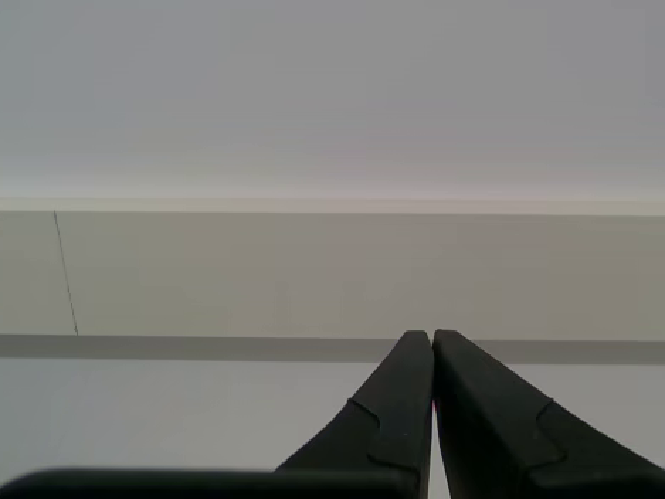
| estimated 3D distance, the surface at column 221, row 217 to the surface at column 658, row 80 (m) | 0.364 |
| the surface at column 139, row 2 range from camera (m) | 0.443 |
| straight-line distance the surface at column 593, row 331 to the surface at column 139, row 2 (m) | 0.453 |
| depth of the surface at column 593, row 331 (m) | 0.450 |
